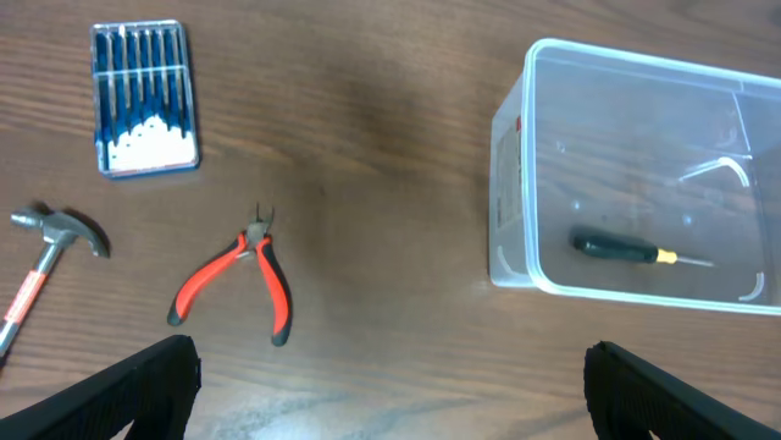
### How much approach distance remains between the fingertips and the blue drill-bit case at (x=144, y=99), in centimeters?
26.3 centimeters

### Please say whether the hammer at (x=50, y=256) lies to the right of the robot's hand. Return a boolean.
False

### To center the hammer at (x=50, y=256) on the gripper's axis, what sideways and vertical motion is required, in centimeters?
Left: 25.1 centimeters / down: 7.7 centimeters

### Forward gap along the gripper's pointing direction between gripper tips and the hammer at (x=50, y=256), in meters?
0.174 meters

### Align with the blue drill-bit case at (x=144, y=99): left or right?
Left

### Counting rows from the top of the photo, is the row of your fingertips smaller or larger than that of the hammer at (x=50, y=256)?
Larger

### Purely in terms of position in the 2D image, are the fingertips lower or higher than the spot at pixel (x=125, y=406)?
Higher

